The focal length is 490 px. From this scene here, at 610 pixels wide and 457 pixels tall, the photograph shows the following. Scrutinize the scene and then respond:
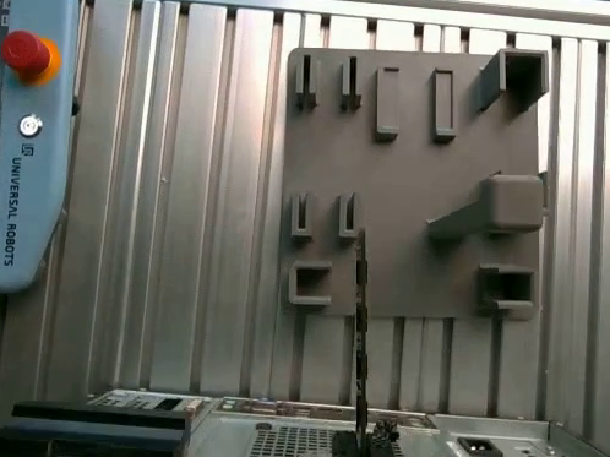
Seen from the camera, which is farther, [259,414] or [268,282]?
[268,282]

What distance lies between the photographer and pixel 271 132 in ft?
1.314

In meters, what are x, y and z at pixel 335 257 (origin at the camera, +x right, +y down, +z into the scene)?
(0.024, 0.023, 0.383)

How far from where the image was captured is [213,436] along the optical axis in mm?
283

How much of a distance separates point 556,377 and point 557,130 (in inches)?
8.03

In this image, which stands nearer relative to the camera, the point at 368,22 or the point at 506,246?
the point at 506,246

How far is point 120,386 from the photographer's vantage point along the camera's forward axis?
38.1 centimetres

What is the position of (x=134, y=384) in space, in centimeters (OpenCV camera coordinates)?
(-13.4, 12.2, 38.1)

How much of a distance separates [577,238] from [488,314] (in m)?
0.100

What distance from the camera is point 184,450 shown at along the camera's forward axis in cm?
24.6

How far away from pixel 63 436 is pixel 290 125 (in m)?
0.267

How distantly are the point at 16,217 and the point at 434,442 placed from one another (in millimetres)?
331

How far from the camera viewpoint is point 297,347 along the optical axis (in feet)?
1.259

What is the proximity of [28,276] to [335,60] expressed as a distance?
0.939ft

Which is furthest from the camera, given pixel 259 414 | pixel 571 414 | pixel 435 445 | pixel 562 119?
pixel 562 119

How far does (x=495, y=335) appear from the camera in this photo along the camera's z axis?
14.98 inches

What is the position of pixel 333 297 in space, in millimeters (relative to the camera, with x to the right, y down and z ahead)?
(23, 54, 380)

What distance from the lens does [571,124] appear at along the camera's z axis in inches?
15.64

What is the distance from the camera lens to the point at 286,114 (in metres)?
0.401

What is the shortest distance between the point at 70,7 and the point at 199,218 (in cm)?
18.2

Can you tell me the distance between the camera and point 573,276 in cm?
38.3

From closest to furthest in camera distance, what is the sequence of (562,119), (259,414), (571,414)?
(259,414)
(571,414)
(562,119)

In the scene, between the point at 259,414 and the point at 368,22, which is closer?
the point at 259,414
